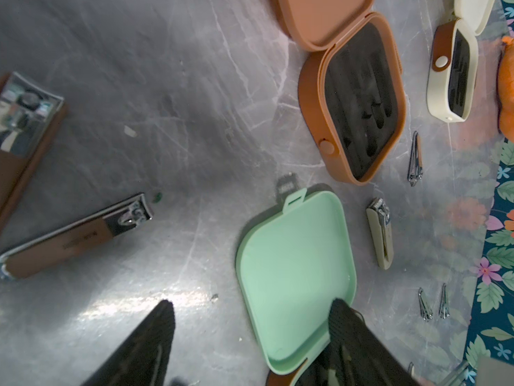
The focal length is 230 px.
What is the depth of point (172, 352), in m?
0.133
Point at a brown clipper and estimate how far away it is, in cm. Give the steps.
Position in the image: (75, 238)
Endpoints: (66, 225), (78, 254)
Size in pixels = sqrt((78 - 66)^2 + (254 - 225)^2) = 31 px
Actual size: about 1.2 cm
Depth = focal length * actual size / size in pixels = 230 * 1.2 / 31 = 8.9 cm
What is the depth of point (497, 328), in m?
0.581
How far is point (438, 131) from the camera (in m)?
0.328
